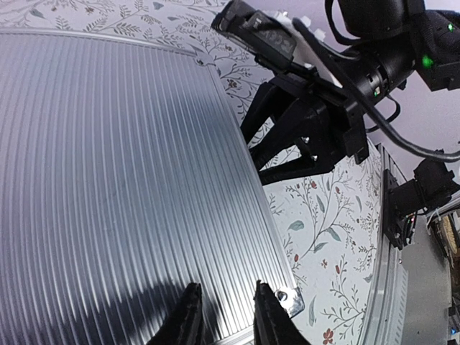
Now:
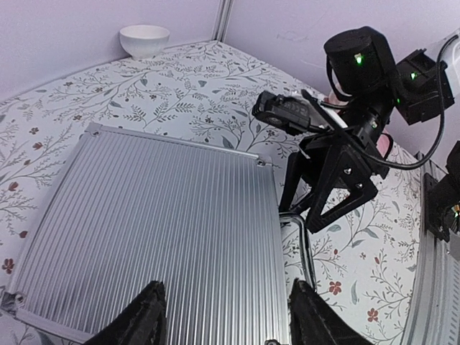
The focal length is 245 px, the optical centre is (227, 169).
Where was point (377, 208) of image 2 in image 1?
[342, 202]
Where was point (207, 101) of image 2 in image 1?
[158, 27]
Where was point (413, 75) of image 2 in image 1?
moved
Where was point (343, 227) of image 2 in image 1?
[307, 225]
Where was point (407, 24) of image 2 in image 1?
hidden
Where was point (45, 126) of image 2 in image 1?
out of view
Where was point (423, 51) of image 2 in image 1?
moved
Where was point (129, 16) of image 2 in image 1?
out of view
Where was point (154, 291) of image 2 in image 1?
on the gripper
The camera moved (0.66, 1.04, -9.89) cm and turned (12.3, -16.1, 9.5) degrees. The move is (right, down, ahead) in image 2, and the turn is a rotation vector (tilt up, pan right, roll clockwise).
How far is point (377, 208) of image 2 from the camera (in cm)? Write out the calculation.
Match in image 1: (342, 202)
Lens distortion: too large to triangulate
Estimated depth ≈ 34.2 cm
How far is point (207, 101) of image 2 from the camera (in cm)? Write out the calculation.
Match in image 1: (158, 27)
Lens distortion: too large to triangulate
Estimated depth ≈ 43.2 cm
